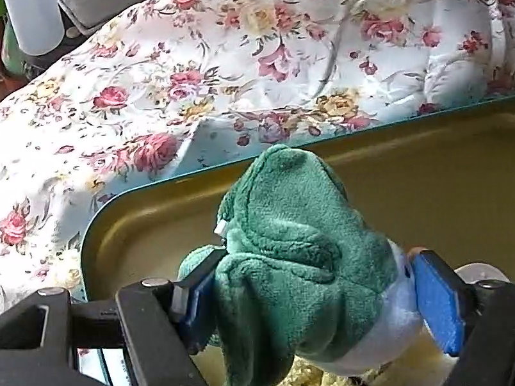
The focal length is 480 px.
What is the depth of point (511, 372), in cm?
6.7
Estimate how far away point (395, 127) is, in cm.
27.4
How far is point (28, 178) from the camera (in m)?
0.257
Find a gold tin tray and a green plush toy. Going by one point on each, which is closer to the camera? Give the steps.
Gold tin tray: pixel (483, 168), depth ≈ 30.0 cm
Green plush toy: pixel (298, 244), depth ≈ 13.0 cm
Comparison: 13.0 < 30.0
Closer: green plush toy
